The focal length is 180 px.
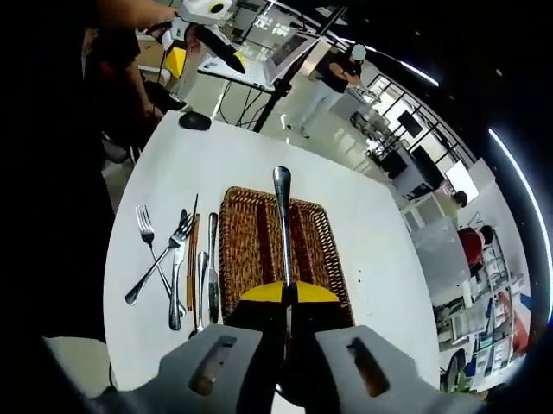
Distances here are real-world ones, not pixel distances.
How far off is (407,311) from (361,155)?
12.530 ft

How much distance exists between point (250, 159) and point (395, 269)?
26.06 inches

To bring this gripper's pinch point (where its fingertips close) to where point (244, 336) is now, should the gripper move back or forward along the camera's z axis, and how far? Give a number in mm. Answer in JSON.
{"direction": "back", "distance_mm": 73}

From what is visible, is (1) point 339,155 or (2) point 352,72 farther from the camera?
(1) point 339,155

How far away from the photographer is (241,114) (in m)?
2.169

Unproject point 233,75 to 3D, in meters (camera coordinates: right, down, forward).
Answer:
(-0.166, -0.394, 0.450)

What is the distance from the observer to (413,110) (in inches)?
169.81

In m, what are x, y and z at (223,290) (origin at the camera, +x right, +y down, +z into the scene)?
(-0.105, 0.147, 0.263)

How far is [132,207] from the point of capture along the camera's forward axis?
25.5 centimetres

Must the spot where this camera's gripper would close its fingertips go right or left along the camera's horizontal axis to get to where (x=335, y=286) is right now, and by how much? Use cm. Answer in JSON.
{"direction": "right", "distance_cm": 9.9}

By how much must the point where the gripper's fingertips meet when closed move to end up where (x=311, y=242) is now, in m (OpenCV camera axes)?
(0.049, 0.045, 0.307)

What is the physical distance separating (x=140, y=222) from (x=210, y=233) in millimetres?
143

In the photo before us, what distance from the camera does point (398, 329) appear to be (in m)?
0.423

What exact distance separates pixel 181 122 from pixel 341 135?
155.75 inches

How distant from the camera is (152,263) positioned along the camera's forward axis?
0.233 m

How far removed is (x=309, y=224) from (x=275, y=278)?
0.666ft

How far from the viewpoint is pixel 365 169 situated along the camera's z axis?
3.477m

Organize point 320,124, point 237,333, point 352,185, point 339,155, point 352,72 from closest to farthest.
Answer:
point 237,333
point 352,185
point 352,72
point 339,155
point 320,124

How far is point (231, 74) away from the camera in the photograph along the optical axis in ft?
1.462

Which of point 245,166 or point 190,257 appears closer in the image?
point 190,257

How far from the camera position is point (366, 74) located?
480.3 cm

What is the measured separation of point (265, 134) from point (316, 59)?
16.682 feet

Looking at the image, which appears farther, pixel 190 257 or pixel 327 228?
pixel 327 228

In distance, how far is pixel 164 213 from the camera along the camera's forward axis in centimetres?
29.2

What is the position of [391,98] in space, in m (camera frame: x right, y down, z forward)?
(3.515, -3.464, 4.646)

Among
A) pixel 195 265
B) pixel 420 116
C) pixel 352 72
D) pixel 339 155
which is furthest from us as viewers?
pixel 420 116

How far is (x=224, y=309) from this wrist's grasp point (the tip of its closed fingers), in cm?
20.6
